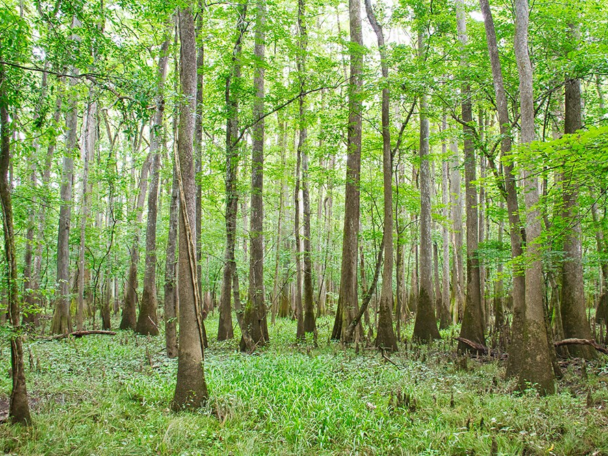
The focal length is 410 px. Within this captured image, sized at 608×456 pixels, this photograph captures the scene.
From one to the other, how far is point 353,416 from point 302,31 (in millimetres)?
10782

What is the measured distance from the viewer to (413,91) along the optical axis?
30.3 ft

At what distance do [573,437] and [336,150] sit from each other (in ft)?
26.6

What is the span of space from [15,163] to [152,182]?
11.0ft

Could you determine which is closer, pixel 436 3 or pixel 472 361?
pixel 472 361

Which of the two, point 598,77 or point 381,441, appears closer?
point 381,441

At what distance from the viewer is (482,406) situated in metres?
5.87

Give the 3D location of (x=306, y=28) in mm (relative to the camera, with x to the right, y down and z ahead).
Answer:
(98, -6477, 13294)

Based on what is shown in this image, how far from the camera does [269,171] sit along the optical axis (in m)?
11.3

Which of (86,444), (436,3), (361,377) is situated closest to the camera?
(86,444)

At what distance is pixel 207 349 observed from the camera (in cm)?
1065

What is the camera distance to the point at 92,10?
5.09 meters

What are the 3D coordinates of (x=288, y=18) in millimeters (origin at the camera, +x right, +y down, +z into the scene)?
(-351, -4976, 9760)

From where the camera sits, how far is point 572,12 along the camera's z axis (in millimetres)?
7734

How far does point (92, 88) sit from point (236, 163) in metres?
3.61

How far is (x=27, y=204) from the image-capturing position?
12114 mm

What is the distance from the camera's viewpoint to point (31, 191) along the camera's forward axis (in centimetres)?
1057

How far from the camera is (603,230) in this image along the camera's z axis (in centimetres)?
996

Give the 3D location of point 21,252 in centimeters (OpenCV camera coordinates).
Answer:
(-1366, 119, 2033)

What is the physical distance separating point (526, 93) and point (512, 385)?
16.2 feet

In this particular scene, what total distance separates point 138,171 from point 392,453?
28310mm

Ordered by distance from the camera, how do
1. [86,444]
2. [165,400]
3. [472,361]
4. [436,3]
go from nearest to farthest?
[86,444] < [165,400] < [472,361] < [436,3]

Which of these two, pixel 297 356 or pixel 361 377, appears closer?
pixel 361 377
